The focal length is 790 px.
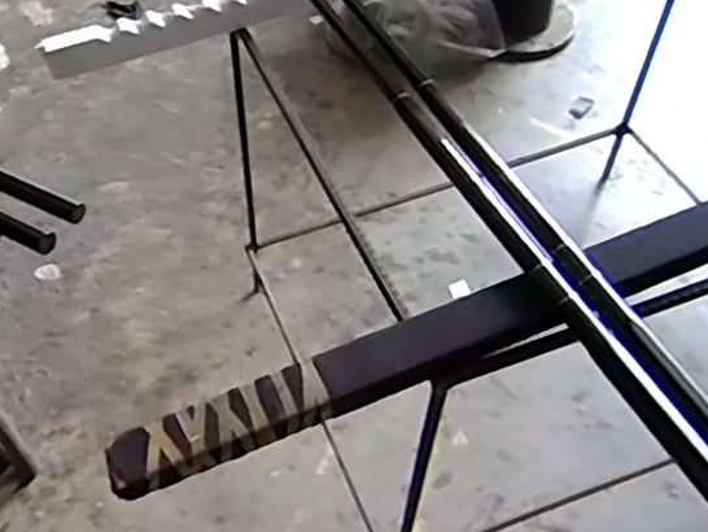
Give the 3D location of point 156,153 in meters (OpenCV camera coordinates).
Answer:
(-0.348, -0.197, 1.354)

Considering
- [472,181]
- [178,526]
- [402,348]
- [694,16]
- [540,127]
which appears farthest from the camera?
[540,127]

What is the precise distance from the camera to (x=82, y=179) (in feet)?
4.42

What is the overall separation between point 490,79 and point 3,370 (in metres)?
0.92

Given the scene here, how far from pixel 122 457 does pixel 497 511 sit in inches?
24.35

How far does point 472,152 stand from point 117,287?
2.471 feet

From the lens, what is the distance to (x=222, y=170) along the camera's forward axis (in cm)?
129.3

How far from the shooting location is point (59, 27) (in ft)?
5.09

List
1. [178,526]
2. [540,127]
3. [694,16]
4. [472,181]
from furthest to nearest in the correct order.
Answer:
[540,127]
[694,16]
[178,526]
[472,181]

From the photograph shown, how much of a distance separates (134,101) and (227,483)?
0.78m

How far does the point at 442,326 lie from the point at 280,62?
986 mm

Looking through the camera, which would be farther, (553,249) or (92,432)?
(92,432)

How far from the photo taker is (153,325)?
113.5 cm

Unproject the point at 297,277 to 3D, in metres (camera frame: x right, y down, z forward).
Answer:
(-0.087, 0.017, 1.188)

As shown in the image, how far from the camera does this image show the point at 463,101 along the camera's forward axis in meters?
1.38

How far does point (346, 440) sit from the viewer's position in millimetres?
1005

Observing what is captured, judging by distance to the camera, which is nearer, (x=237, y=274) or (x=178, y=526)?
(x=178, y=526)

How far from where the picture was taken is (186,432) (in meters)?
0.47

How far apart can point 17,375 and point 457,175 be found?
2.579ft

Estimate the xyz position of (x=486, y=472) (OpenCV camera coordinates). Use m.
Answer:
(0.161, 0.255, 0.997)

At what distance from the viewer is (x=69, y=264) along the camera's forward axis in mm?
1214

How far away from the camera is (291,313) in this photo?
3.770 feet
